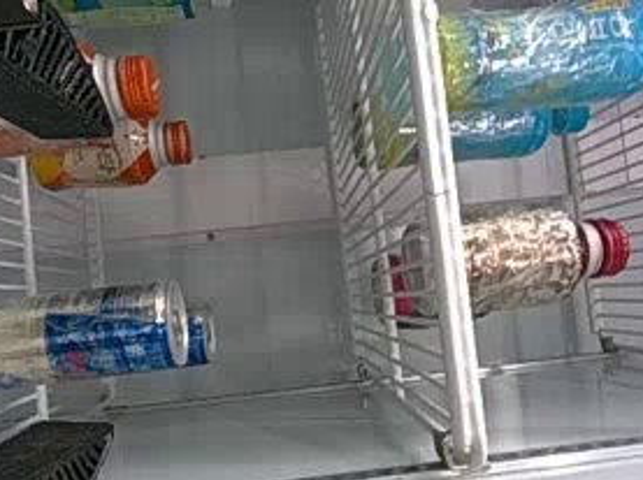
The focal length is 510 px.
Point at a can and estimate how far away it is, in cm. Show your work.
Position in the image: (110, 330)
Endpoints: (55, 296), (65, 379)
Size in pixels = √((65 - 55)² + (379 - 296)²) = 84 px
True size ≈ 4.8 cm
Depth = focal length × true size / size in pixels = 510 × 4.8 / 84 = 29.1 cm
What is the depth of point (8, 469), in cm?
12.6
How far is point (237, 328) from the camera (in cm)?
57.8
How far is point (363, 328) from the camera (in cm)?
53.4
